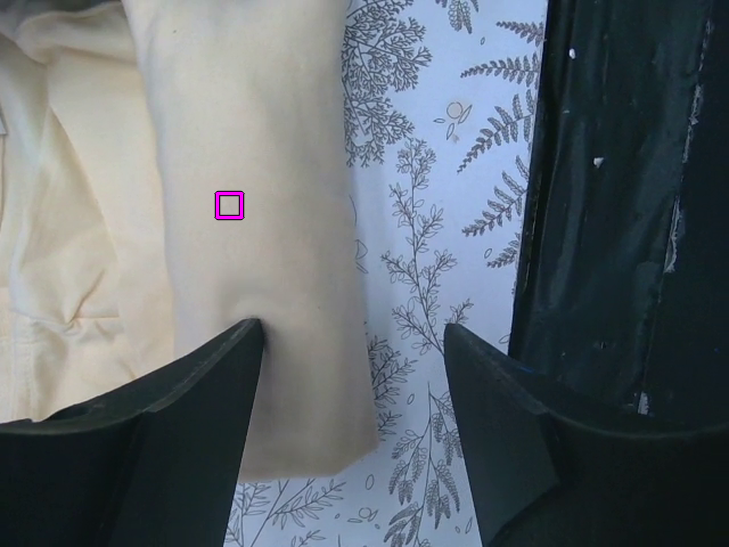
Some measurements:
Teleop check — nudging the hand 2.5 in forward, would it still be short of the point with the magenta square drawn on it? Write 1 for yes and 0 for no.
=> 0
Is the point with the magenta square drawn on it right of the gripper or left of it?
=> Confirmed: left.
